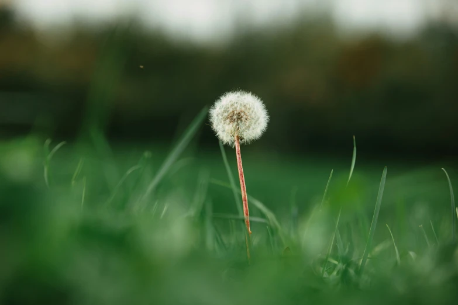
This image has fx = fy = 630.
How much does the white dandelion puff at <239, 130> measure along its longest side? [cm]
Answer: 12.9 cm
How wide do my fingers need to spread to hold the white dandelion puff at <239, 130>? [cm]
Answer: 3.7 cm
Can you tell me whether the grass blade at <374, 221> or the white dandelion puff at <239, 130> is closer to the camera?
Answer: the grass blade
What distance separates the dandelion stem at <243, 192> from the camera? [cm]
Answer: 42.5 cm
